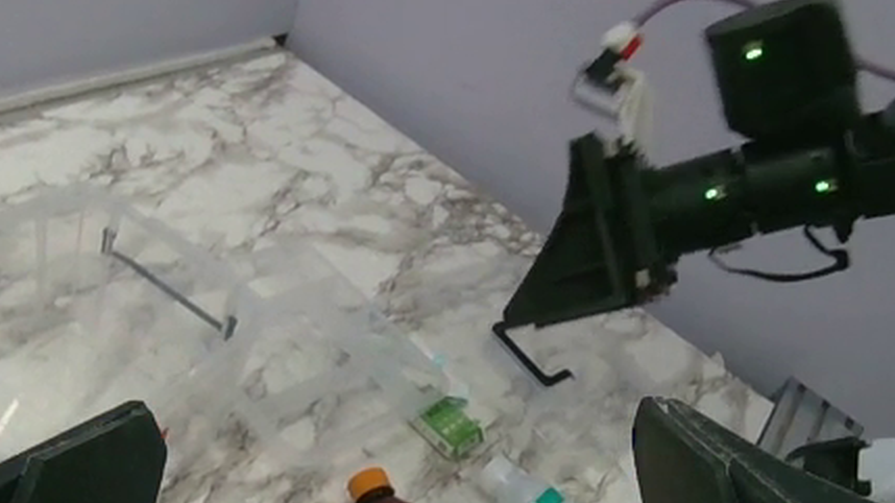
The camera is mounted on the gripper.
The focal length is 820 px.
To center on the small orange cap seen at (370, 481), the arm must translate left.
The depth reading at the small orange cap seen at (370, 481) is fifty-six centimetres.
